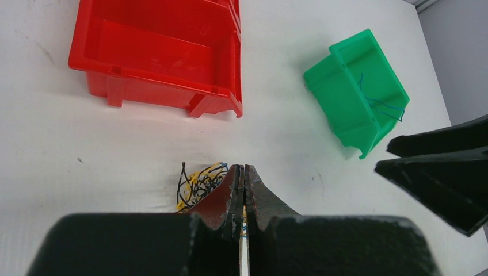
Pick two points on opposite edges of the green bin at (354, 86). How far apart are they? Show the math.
True size: about 13.9 cm
Edges: (325, 114), (395, 74)
Size in pixels = sqrt((395 - 325)^2 + (114 - 74)^2) = 81 px
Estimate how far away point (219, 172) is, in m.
0.314
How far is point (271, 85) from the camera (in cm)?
39.1
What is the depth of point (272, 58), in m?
0.406
